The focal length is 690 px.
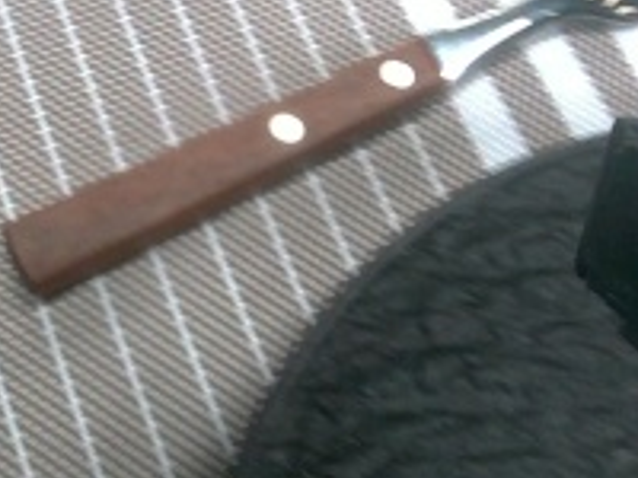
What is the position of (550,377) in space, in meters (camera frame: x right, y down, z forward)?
(0.042, 0.026, 0.139)

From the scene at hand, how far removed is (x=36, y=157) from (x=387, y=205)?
0.076 m

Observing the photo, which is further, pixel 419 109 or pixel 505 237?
pixel 419 109

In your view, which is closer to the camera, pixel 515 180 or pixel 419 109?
pixel 515 180

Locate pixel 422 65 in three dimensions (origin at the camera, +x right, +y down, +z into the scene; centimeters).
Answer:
(2.1, -3.7, 15.2)

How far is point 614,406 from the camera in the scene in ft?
0.468

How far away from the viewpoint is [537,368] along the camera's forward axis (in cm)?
13.9

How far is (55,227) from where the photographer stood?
0.129 meters

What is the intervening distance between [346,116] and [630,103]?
71 mm

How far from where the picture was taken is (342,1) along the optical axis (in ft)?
0.536

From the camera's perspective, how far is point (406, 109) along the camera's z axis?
153 millimetres

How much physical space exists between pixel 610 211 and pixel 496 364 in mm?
51

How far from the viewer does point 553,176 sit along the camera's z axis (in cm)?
13.8

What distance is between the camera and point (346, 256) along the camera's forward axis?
15.0 centimetres

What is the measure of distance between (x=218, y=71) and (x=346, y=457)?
0.085 meters

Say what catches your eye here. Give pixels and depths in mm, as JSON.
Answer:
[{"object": "fork", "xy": [349, 109], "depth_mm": 145}]

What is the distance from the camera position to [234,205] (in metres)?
0.146
